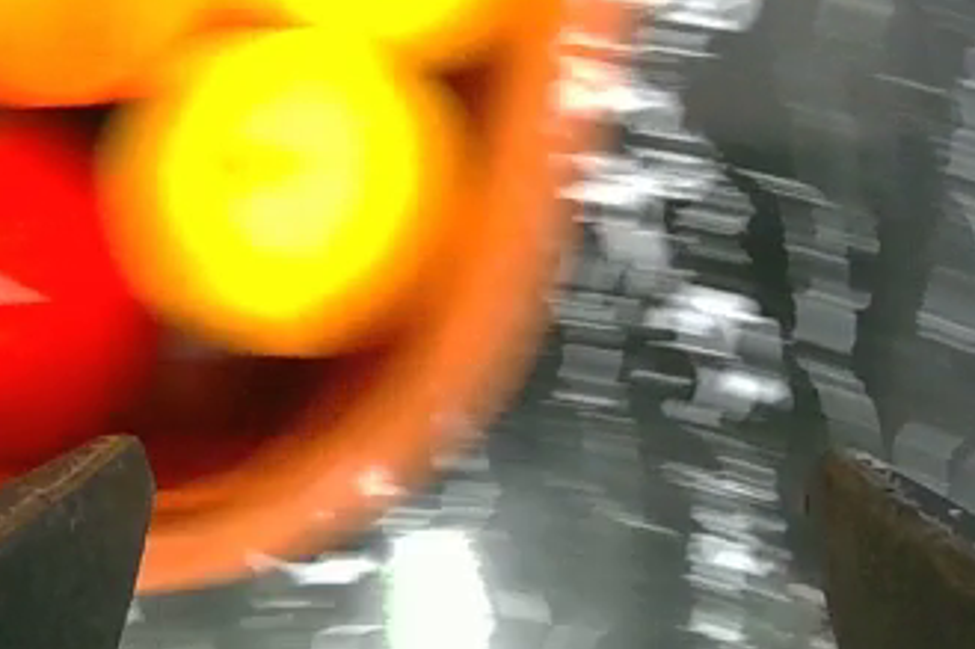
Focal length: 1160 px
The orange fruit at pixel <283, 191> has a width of 7 cm.
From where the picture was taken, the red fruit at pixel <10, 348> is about 22 cm away.
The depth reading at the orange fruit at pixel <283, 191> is 22 cm.
